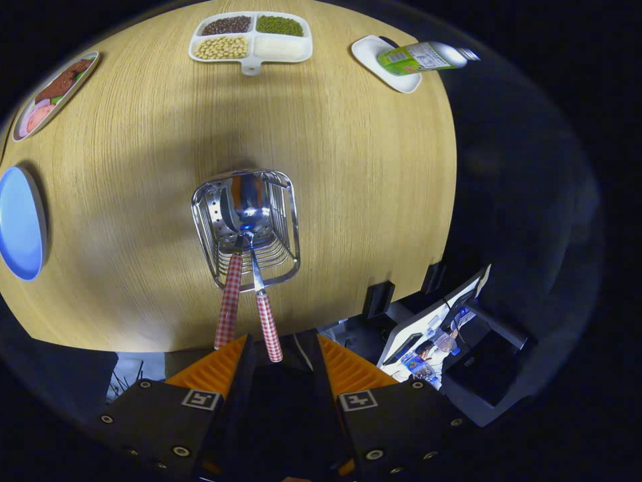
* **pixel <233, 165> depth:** 218 millimeters
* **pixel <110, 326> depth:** 202 millimeters
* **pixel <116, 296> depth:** 198 millimeters
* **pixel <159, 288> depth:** 230 millimeters
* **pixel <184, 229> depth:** 221 millimeters
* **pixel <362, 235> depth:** 343 millimeters
